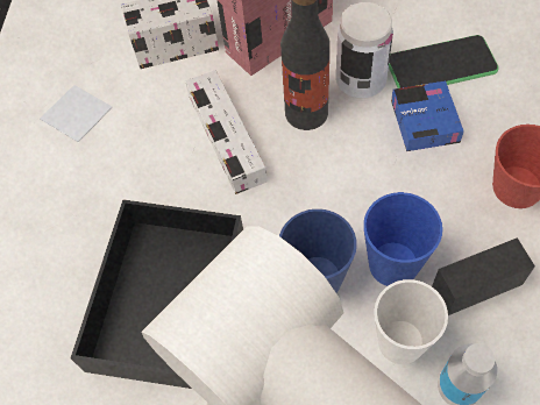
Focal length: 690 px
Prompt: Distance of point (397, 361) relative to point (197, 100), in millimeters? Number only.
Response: 429

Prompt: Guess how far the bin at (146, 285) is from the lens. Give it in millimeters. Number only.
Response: 839

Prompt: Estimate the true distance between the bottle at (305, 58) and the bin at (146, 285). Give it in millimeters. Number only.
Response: 332

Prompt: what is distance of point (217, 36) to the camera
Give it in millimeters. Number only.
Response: 1034

